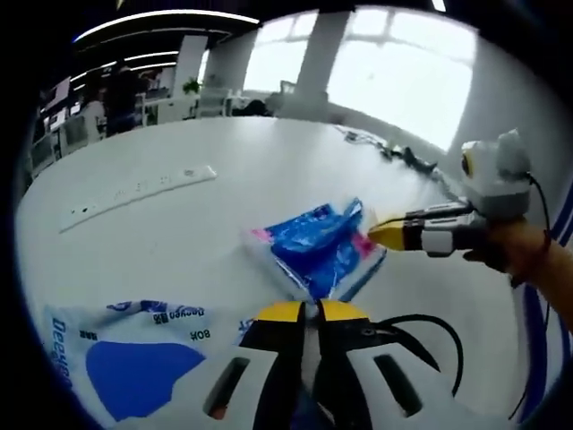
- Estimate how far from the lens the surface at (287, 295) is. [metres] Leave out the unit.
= 0.148
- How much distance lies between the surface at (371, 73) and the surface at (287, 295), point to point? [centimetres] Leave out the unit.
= 252.5
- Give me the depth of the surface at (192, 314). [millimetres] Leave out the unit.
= 103
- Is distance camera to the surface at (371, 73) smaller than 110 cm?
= Nope
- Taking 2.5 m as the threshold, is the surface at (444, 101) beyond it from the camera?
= Nope
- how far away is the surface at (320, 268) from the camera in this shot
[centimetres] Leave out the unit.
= 16.4
